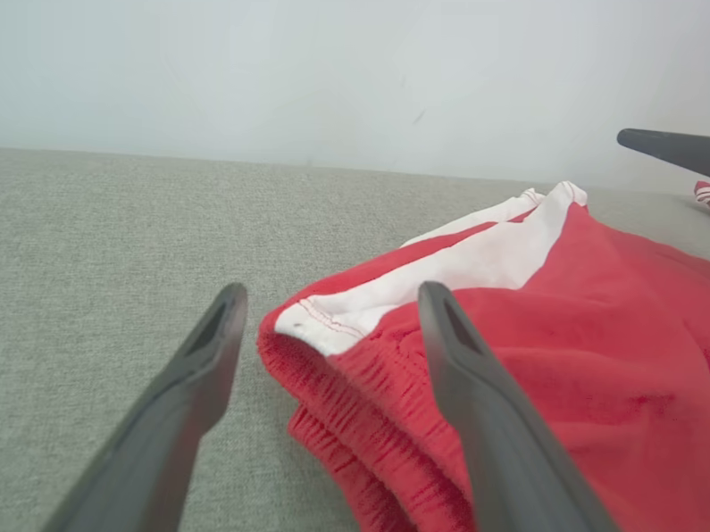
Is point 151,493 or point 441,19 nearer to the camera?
point 151,493

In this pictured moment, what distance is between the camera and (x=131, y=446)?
62 mm

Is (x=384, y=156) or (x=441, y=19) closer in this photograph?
(x=441, y=19)

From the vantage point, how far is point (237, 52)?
0.417 meters

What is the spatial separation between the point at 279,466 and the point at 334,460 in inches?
0.90

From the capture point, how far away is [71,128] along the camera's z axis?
41.0 cm

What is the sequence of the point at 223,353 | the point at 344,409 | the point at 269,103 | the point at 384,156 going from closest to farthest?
the point at 223,353 < the point at 344,409 < the point at 269,103 < the point at 384,156

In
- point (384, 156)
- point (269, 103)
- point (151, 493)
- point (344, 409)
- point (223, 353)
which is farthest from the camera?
point (384, 156)

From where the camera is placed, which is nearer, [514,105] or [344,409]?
[344,409]

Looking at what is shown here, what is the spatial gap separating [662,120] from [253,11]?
1.879ft

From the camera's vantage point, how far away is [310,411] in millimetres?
137

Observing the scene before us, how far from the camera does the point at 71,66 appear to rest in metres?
0.380

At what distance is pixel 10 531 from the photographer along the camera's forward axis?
0.112 meters

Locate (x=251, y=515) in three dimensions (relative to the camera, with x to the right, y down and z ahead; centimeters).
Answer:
(-3.3, 8.0, 13.2)

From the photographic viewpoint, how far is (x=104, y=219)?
22.7 cm

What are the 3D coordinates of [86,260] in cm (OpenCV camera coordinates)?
(-12.9, -0.3, 19.8)

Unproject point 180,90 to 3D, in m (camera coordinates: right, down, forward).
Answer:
(-0.172, -0.174, 0.421)

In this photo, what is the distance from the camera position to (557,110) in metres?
0.566

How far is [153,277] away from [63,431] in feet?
0.267

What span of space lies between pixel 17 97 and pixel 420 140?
423 millimetres

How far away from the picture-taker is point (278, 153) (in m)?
0.491

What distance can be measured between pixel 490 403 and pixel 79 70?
18.24 inches

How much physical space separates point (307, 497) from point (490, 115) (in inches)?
20.17
